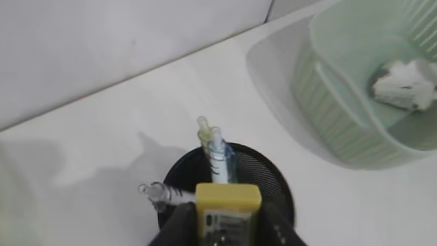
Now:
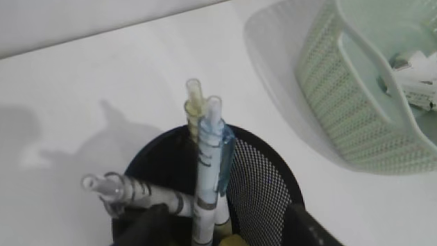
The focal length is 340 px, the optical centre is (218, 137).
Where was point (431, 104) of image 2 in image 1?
[414, 105]
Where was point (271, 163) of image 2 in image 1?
[267, 168]
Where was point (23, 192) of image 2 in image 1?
[87, 206]
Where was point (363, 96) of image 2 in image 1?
[341, 108]
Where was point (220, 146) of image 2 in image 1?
[224, 160]
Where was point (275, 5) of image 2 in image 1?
[270, 36]
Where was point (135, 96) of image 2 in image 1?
[163, 125]
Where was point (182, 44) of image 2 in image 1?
[196, 78]
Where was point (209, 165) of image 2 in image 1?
[218, 173]
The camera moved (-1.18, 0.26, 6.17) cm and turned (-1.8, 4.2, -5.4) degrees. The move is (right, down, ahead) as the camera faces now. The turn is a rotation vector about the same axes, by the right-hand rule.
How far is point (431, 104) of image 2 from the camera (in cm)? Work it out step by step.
Match in image 1: (414, 105)
Lens distortion: small
Without the rotation = (414, 105) rotated by (1.8, -4.2, 5.4) degrees = (385, 112)
Shift in x = 385 − 431 = -46 px
Pixels from centre = 385 − 218 = 167 px
Depth = (focal length × move right − pixels from centre × move ahead) ÷ shift = (340 × (-1.18) − 167 × 6.17) ÷ (-46) = (-401.2 − 1030.39) ÷ (-46) = -1431.59 ÷ (-46) = 31.1 cm
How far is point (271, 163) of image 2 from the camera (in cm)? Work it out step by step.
Match in image 1: (267, 168)
Lens distortion: small
Without the rotation = (267, 168) rotated by (1.8, -4.2, 5.4) degrees = (239, 160)
Shift in x = 239 − 271 = -32 px
Pixels from centre = 239 − 218 = 21 px
Depth = (focal length × move right − pixels from centre × move ahead) ÷ shift = (340 × (-1.18) − 21 × 6.17) ÷ (-32) = (-401.2 − 129.57) ÷ (-32) = -530.77 ÷ (-32) = 16.6 cm
